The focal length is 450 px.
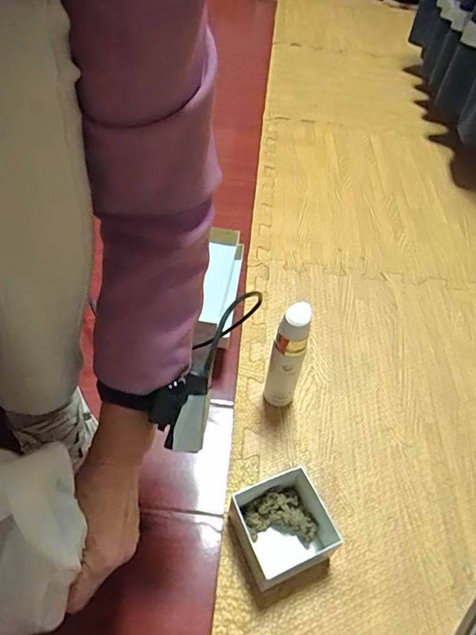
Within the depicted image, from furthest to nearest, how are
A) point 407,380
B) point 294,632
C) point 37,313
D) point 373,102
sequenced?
point 373,102 → point 407,380 → point 294,632 → point 37,313

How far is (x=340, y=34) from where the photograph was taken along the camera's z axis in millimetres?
1470

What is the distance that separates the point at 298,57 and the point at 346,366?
3.792ft

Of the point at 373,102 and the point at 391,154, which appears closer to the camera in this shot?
the point at 391,154

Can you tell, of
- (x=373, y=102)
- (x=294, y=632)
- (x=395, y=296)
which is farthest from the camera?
(x=373, y=102)

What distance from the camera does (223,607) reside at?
44.9 cm

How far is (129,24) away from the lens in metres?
0.220

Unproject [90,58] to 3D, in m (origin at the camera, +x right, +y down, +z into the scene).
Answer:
(-0.074, -0.130, 0.224)

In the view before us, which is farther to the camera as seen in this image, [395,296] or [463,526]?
[395,296]

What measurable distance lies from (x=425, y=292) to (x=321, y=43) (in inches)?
43.24

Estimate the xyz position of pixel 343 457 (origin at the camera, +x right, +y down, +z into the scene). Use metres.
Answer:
(0.133, 0.176, 0.563)

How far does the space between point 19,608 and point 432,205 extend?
3.056 ft

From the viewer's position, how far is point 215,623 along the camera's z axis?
440mm

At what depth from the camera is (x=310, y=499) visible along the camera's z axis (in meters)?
0.488

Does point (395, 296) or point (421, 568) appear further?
point (395, 296)

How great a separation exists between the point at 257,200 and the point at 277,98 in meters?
0.456

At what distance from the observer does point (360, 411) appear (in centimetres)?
61.0

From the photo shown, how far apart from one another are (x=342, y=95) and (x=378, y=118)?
144 millimetres

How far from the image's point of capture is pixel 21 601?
0.309 meters

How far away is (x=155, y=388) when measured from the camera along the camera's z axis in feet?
1.171

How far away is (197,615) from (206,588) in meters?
0.024

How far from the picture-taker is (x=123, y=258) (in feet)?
1.136

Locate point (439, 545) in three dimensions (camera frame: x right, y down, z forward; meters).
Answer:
(0.227, 0.256, 0.503)
